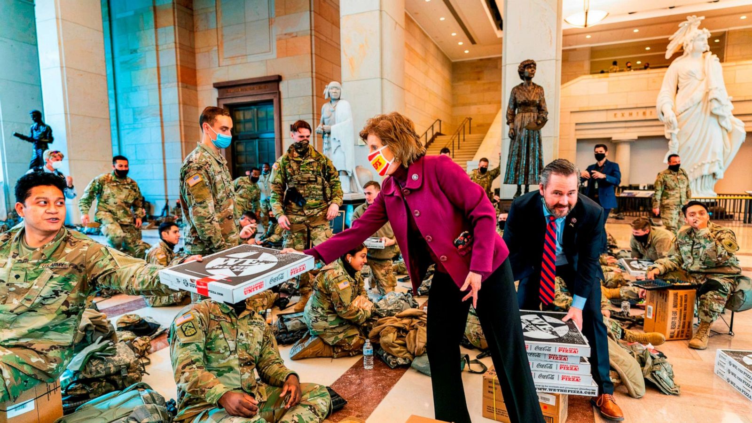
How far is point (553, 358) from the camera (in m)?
2.016
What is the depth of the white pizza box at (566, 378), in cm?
203.9
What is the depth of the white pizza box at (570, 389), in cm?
204.3
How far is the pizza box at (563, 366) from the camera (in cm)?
202.5
